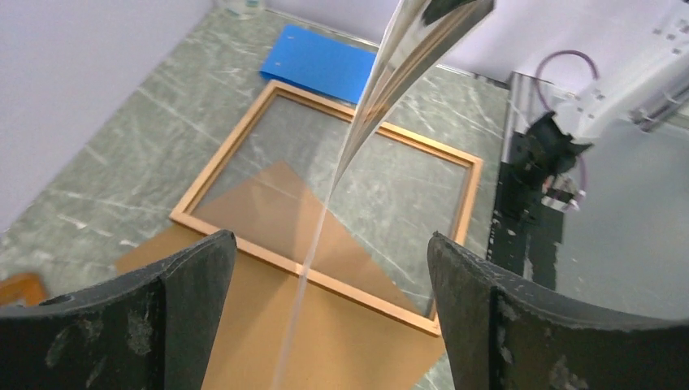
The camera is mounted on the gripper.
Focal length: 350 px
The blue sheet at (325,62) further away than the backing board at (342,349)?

yes

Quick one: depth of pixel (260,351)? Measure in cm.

47.2 cm

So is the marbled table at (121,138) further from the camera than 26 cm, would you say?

yes

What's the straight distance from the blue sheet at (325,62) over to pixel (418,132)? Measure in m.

0.250 m

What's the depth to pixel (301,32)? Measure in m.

0.770 m

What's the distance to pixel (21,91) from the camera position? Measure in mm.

473 mm

